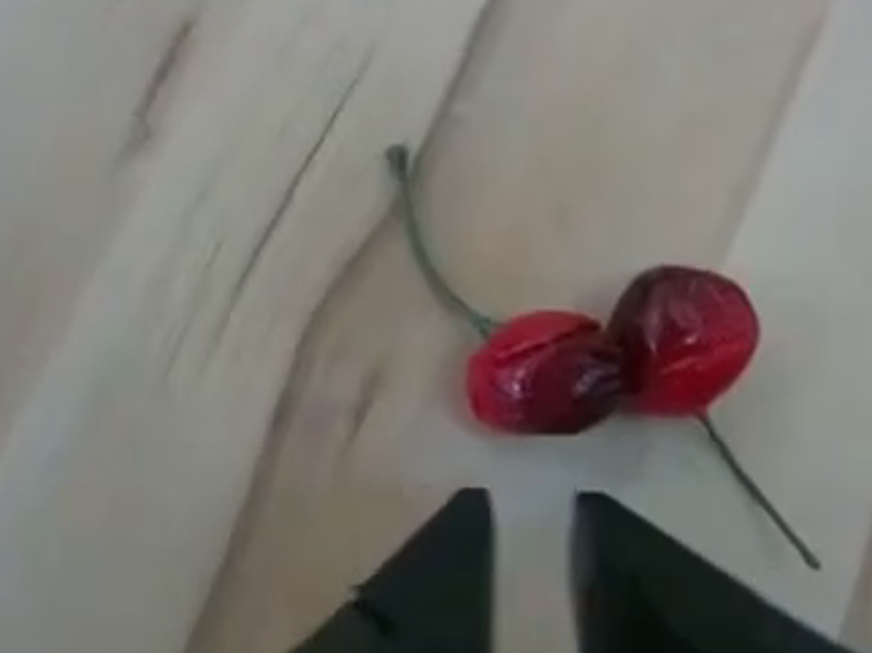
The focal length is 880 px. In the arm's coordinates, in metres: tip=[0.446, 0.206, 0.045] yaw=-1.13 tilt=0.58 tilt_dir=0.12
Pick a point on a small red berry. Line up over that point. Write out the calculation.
Small red berry: pixel (545, 364)
Spot straight below the gripper: (484, 532)
Gap right in the picture ~ 0.004 m
Gap up in the picture ~ 0.022 m
Picture right, in the arm's axes = (cos(yaw), sin(yaw)) = (cos(-1.13), sin(-1.13)) = (0.427, -0.904)
Picture up, in the arm's axes = (-sin(yaw), cos(yaw)) = (0.904, 0.427)
Move = gap right * picture right + gap up * picture up = 0.004 * (0.427, -0.904) + 0.022 * (0.904, 0.427) = (0.022, 0.006) m
Goal = tip + move = (0.446, 0.206) + (0.022, 0.006) = (0.468, 0.212) m
Distance to move = sqrt(0.022**2 + 0.006**2) = 0.023 m
Lined up before the move (within 0.02 m)? 0.023 >= 0.02, so no
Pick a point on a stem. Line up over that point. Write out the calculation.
Stem: pixel (702, 418)
Spot straight below the gripper: (484, 532)
Gap right in the picture ~ 0.035 m
Gap up in the picture ~ 0.019 m
Picture right, in the arm's axes = (cos(yaw), sin(yaw)) = (cos(-1.13), sin(-1.13)) = (0.427, -0.904)
Picture up, in the arm's axes = (-sin(yaw), cos(yaw)) = (0.904, 0.427)
Move = gap right * picture right + gap up * picture up = 0.035 * (0.427, -0.904) + 0.019 * (0.904, 0.427) = (0.032, -0.024) m
Goal = tip + move = (0.446, 0.206) + (0.032, -0.024) = (0.478, 0.182) m
Distance to move = sqrt(0.032**2 + (-0.024)**2) = 0.040 m
Lined up before the move (within 0.02 m)? 0.040 >= 0.02, so no
